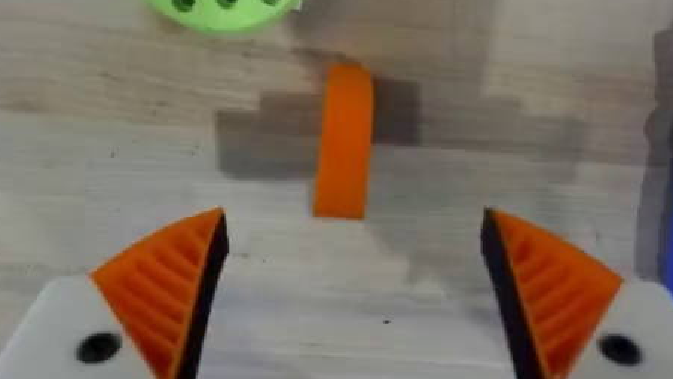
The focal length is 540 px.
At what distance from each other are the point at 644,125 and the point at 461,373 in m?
0.187

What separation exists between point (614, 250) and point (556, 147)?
77 mm

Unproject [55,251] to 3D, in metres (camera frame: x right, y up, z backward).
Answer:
(-0.161, -0.036, -0.316)

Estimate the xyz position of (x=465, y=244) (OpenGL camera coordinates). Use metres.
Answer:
(0.074, -0.032, -0.309)

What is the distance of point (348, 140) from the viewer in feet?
0.692

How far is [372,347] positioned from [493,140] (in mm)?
151

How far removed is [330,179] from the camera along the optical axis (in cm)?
20.4

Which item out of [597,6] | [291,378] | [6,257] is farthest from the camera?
[291,378]

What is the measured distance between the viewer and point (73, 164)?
29.3cm

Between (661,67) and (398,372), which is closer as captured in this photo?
(661,67)

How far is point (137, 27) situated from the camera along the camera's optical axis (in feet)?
0.860

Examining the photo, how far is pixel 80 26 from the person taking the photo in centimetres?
26.3

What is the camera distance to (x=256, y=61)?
0.268 m

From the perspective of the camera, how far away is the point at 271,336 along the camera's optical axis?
33.9 cm

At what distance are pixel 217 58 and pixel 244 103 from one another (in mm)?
25

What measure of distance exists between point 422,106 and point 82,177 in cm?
18.4

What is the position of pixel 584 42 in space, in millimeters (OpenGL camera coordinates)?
(120, 71, -260)

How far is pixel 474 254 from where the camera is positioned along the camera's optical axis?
31.2 centimetres

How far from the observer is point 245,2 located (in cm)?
23.7

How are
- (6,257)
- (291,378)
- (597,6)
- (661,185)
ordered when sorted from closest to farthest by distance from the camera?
(597,6) < (661,185) < (6,257) < (291,378)

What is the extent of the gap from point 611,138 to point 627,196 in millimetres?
37

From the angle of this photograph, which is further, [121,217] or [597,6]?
[121,217]
